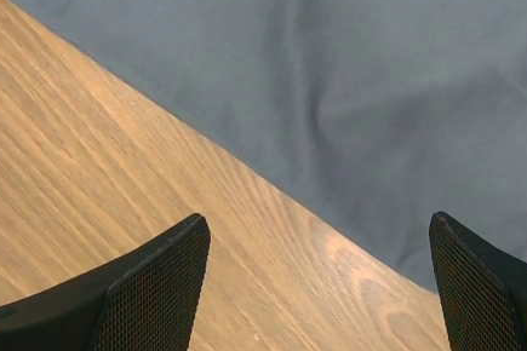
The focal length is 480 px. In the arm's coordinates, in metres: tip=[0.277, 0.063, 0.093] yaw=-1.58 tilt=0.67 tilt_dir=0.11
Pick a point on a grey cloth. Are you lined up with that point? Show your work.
Grey cloth: pixel (411, 42)
Going straight down, the gripper lands at: (337, 168)
Error right in the image ≈ 0.033 m
Error up in the image ≈ 0.057 m
Image right, in the arm's axes = (cos(yaw), sin(yaw)) = (cos(-1.58), sin(-1.58)) = (-0.009, -1.000)
Image up, in the arm's axes = (-sin(yaw), cos(yaw)) = (1.000, -0.009)
Move = error right × image right + error up × image up = 0.033 × (-0.009, -1.000) + 0.057 × (1.000, -0.009) = (0.057, -0.034) m
Target = tip + move = (0.277, 0.063) + (0.057, -0.034) = (0.334, 0.029) m
Length of the move = √(0.057² + (-0.034)²) = 0.066 m
Lined up (within 0.02 m)? 0.066 ≥ 0.02, so no
